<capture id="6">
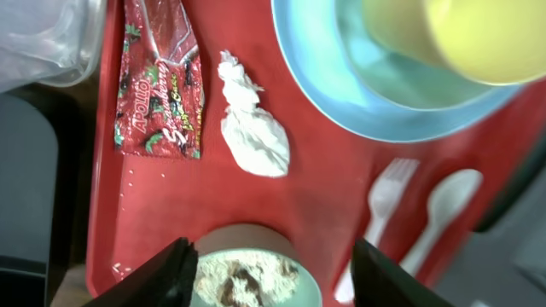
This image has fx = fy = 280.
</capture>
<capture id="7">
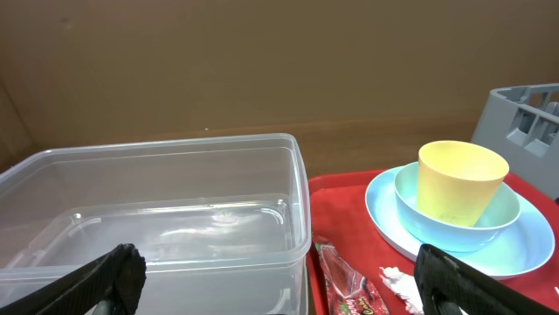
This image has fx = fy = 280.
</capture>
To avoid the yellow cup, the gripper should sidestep left.
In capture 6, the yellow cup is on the right.
